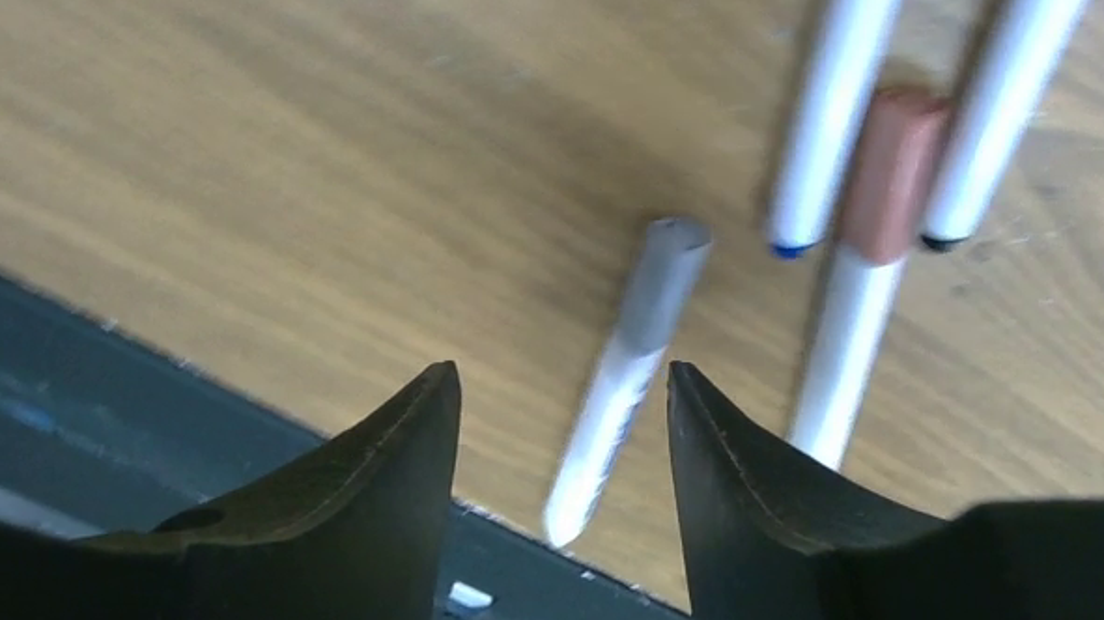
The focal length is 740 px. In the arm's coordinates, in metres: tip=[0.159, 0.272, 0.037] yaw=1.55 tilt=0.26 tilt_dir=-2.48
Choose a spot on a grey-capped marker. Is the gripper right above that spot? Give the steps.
Grey-capped marker: at (624, 365)
Spot straight below the gripper: (583, 298)
Error right in the image ≈ 0.010 m
Error up in the image ≈ -0.012 m
Image right, in the arm's axes = (cos(yaw), sin(yaw)) = (cos(1.55), sin(1.55)) = (0.021, 1.000)
Image up, in the arm's axes = (-sin(yaw), cos(yaw)) = (-1.000, 0.021)
Move = error right × image right + error up × image up = 0.010 × (0.021, 1.000) + (-0.012) × (-1.000, 0.021) = (0.012, 0.010) m
Goal = tip + move = (0.159, 0.272) + (0.012, 0.010) = (0.171, 0.282) m
Length of the move = √(0.012² + 0.010²) = 0.016 m
Lined up (within 0.02 m)? 0.016 < 0.02, so yes
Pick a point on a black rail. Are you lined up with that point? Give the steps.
Black rail: at (213, 449)
Spot straight below the gripper: (583, 298)
Error right in the image ≈ -0.125 m
Error up in the image ≈ -0.082 m
Image right, in the arm's axes = (cos(yaw), sin(yaw)) = (cos(1.55), sin(1.55)) = (0.021, 1.000)
Image up, in the arm's axes = (-sin(yaw), cos(yaw)) = (-1.000, 0.021)
Move = error right × image right + error up × image up = -0.125 × (0.021, 1.000) + (-0.082) × (-1.000, 0.021) = (0.079, -0.127) m
Goal = tip + move = (0.159, 0.272) + (0.079, -0.127) = (0.238, 0.145) m
Length of the move = √(0.079² + (-0.127)²) = 0.150 m
Lined up (within 0.02 m)? 0.150 ≥ 0.02, so no
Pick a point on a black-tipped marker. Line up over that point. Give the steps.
Black-tipped marker: at (1039, 28)
Spot straight below the gripper: (583, 298)
Error right in the image ≈ 0.072 m
Error up in the image ≈ 0.071 m
Image right, in the arm's axes = (cos(yaw), sin(yaw)) = (cos(1.55), sin(1.55)) = (0.021, 1.000)
Image up, in the arm's axes = (-sin(yaw), cos(yaw)) = (-1.000, 0.021)
Move = error right × image right + error up × image up = 0.072 × (0.021, 1.000) + 0.071 × (-1.000, 0.021) = (-0.069, 0.073) m
Goal = tip + move = (0.159, 0.272) + (-0.069, 0.073) = (0.090, 0.345) m
Length of the move = √((-0.069)² + 0.073²) = 0.100 m
Lined up before the move (within 0.02 m)? 0.100 ≥ 0.02, so no
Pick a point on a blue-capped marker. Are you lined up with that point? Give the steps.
Blue-capped marker: at (852, 38)
Spot straight below the gripper: (583, 298)
Error right in the image ≈ 0.045 m
Error up in the image ≈ 0.067 m
Image right, in the arm's axes = (cos(yaw), sin(yaw)) = (cos(1.55), sin(1.55)) = (0.021, 1.000)
Image up, in the arm's axes = (-sin(yaw), cos(yaw)) = (-1.000, 0.021)
Move = error right × image right + error up × image up = 0.045 × (0.021, 1.000) + 0.067 × (-1.000, 0.021) = (-0.066, 0.046) m
Goal = tip + move = (0.159, 0.272) + (-0.066, 0.046) = (0.093, 0.318) m
Length of the move = √((-0.066)² + 0.046²) = 0.080 m
Lined up (within 0.02 m)? 0.080 ≥ 0.02, so no
